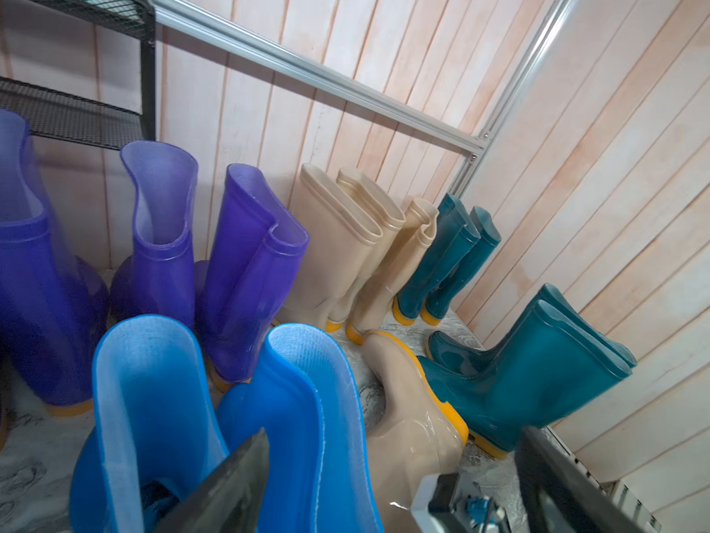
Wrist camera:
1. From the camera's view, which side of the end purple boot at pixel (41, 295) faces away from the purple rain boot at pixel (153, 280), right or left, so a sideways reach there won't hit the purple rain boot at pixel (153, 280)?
left
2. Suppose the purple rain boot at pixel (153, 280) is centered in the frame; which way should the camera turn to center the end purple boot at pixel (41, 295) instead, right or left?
left
